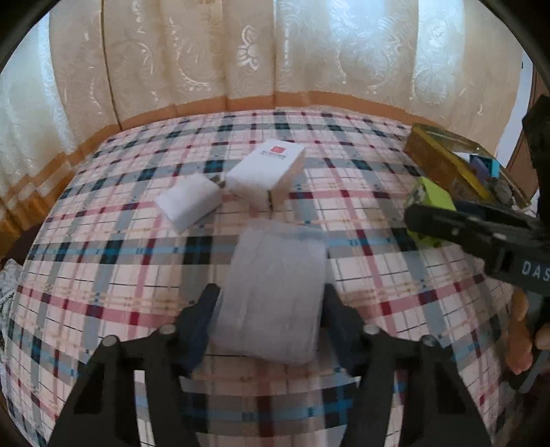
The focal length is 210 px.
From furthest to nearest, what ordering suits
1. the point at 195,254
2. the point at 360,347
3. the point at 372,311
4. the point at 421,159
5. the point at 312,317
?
the point at 421,159, the point at 195,254, the point at 372,311, the point at 312,317, the point at 360,347

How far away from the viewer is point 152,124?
316 mm

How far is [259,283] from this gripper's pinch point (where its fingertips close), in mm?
27

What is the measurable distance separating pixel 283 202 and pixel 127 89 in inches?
14.53

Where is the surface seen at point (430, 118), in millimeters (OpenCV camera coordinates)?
(378, -273, 323)

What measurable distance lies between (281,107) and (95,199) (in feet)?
1.08

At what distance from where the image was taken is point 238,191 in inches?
6.54

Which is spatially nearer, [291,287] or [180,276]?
[291,287]

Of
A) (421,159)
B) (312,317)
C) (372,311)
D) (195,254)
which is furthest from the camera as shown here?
(421,159)

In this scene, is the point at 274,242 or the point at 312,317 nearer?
the point at 312,317

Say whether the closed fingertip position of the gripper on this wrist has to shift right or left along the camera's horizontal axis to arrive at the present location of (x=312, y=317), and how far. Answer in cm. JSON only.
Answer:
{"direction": "right", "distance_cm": 2.2}

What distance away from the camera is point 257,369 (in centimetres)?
9.8

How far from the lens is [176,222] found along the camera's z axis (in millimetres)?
144

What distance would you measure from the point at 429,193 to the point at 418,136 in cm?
18.9

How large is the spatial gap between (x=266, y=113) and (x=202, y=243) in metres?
0.27

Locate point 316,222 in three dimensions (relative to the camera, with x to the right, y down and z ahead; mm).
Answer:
(38, -10, 164)

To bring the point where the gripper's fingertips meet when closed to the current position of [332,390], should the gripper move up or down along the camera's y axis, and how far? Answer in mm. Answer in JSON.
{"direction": "down", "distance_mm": 50}

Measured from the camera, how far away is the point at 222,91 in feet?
0.99

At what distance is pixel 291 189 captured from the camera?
188 mm

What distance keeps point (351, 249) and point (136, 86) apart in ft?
1.39

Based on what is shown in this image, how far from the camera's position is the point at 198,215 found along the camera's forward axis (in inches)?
6.28

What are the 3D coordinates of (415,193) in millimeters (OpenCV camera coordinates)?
(112, -32, 130)

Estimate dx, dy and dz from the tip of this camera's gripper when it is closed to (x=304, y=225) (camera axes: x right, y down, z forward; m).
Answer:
(0.028, -0.043, 0.032)

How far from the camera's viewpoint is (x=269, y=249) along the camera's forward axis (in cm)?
11.7

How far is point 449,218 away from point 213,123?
1.083ft

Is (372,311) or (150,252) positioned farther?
(150,252)

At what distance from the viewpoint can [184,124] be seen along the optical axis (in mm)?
301
